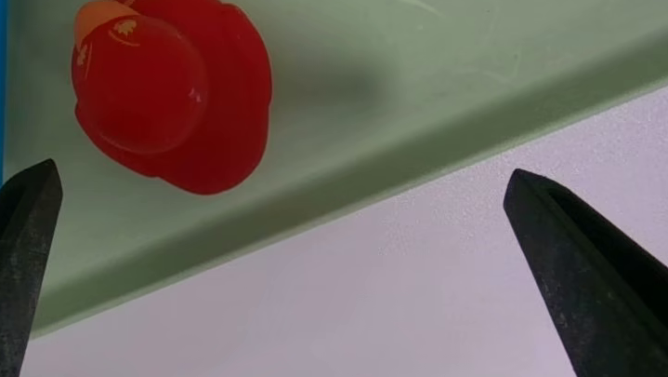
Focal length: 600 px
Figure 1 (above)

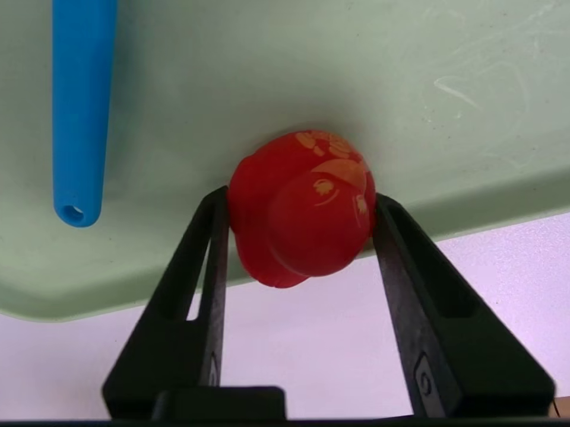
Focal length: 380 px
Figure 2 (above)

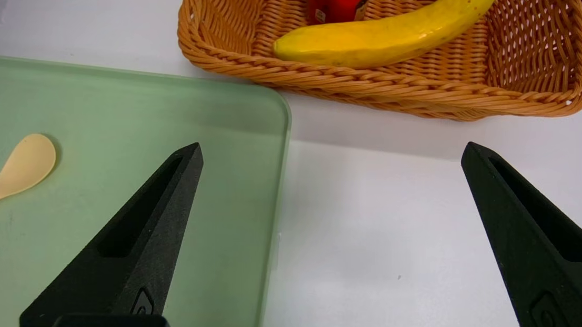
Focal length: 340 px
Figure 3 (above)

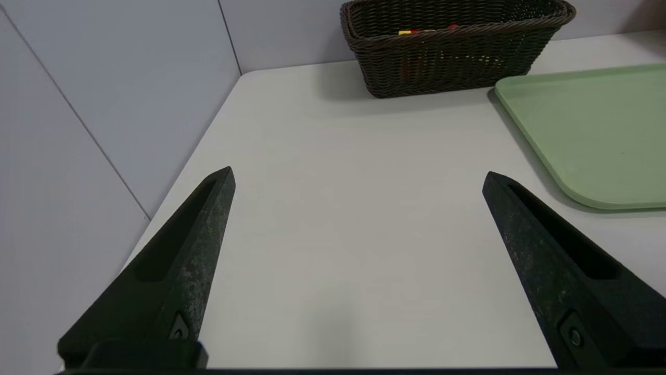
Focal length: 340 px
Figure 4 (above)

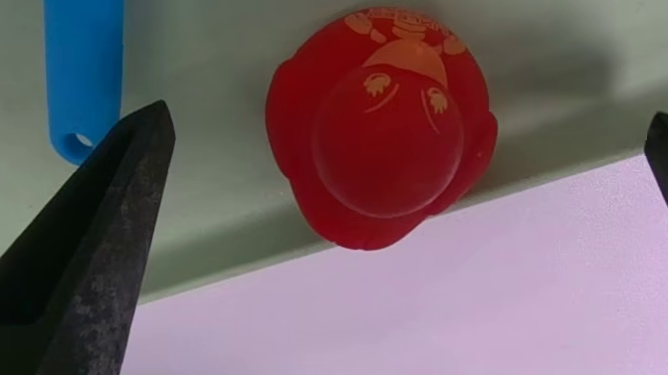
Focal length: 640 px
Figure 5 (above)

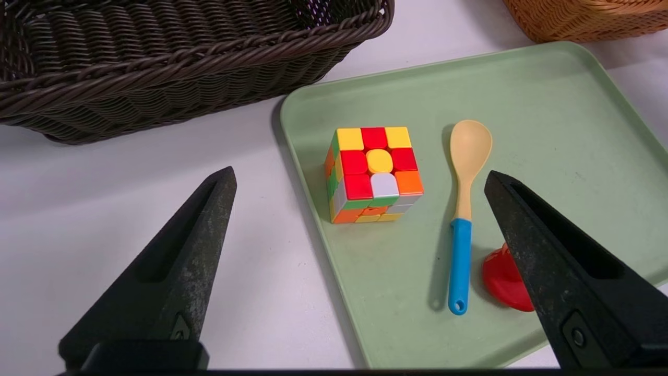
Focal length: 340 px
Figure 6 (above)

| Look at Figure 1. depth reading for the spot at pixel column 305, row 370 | 21 cm |
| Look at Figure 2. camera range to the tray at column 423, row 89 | 11 cm |
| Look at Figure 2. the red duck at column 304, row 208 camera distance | 12 cm |
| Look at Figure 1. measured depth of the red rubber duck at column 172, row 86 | 11 cm |
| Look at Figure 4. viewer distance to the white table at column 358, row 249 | 30 cm |
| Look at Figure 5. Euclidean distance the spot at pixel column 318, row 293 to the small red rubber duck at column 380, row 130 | 9 cm |
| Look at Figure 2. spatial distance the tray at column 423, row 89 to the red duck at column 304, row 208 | 5 cm |
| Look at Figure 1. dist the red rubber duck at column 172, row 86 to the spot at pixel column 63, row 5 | 5 cm |
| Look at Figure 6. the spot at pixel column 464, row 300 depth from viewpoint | 25 cm |
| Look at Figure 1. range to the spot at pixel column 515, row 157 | 18 cm |
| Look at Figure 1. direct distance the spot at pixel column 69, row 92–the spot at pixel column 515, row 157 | 13 cm |
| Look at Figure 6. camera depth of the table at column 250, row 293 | 24 cm |
